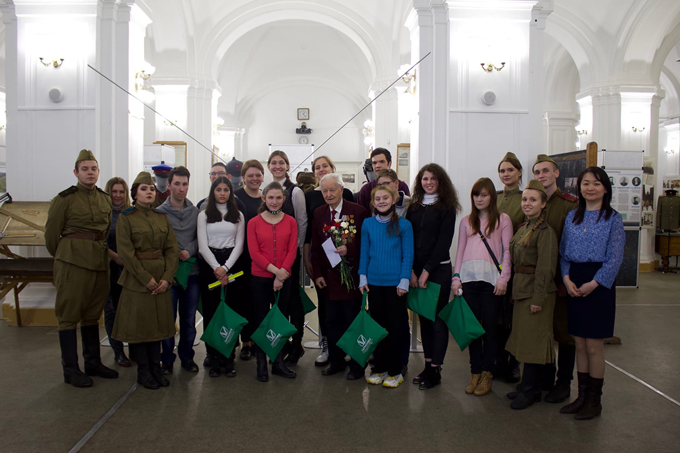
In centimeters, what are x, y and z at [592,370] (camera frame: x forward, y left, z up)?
(339, -163, -93)

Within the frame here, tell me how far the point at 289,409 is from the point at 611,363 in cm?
295

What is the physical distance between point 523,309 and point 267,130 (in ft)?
66.5

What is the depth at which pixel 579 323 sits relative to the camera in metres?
3.38

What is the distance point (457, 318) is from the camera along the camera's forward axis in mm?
3724

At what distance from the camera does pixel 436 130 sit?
6160 mm

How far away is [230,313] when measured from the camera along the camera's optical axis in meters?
4.03

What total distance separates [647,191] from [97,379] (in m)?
11.3

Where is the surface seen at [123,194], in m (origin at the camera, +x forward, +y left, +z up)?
(4.56, 1.89, 0.28)

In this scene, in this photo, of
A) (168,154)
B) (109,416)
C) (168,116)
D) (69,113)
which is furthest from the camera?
(168,116)

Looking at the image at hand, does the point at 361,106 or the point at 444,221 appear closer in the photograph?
the point at 444,221

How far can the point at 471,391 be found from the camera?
12.4 ft

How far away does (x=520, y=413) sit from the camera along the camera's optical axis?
136 inches

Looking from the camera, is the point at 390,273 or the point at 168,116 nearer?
the point at 390,273

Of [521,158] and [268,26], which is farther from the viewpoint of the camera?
[268,26]

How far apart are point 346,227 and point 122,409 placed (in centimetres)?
200

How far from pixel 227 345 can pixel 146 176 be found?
56.2 inches

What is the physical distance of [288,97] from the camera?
2264cm

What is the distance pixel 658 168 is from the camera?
17714 millimetres

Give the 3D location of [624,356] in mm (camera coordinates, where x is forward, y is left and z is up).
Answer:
(4843, -2628, -1200)

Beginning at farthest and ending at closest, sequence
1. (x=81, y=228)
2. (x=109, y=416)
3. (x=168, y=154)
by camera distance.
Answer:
(x=168, y=154)
(x=81, y=228)
(x=109, y=416)

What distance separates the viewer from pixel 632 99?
10874 millimetres

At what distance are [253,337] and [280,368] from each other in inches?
15.3
